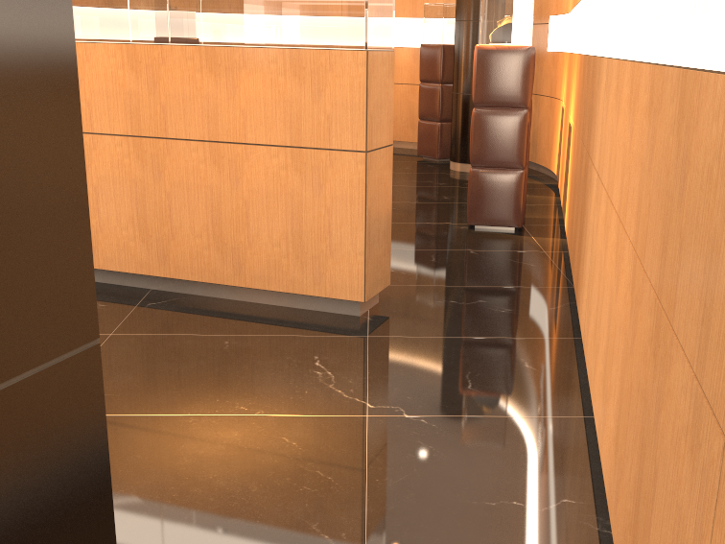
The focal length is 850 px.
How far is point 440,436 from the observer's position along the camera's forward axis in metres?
3.34

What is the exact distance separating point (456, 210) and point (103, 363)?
14.9ft

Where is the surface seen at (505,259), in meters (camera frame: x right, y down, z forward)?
(1.04, -0.09, 6.15)

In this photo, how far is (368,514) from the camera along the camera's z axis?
2.77 m

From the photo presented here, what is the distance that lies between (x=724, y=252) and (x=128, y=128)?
168 inches

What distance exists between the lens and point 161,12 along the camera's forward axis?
478 cm

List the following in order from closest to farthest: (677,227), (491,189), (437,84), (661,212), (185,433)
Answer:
(677,227) < (661,212) < (185,433) < (491,189) < (437,84)

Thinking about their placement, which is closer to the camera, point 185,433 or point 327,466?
point 327,466

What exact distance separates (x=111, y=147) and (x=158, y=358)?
157 cm

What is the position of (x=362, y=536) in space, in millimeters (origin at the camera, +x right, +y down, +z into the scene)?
(2, 828, 2644)

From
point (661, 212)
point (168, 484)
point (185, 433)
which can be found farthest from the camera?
point (185, 433)

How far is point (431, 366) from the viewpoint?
13.4 ft

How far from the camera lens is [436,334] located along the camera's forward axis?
453 centimetres

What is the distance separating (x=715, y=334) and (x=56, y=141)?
113 centimetres

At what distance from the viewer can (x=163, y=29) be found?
480 cm

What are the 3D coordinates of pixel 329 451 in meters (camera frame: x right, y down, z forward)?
(-0.12, 0.68, 3.21)

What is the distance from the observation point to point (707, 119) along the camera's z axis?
1.51 m

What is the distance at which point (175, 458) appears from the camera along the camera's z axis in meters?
3.16

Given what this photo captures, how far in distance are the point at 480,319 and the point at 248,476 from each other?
210 centimetres

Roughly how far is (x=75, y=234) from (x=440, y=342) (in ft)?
9.98

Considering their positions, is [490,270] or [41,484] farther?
[490,270]

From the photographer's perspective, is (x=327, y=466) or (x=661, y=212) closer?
(x=661, y=212)

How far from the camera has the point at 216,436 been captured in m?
3.33
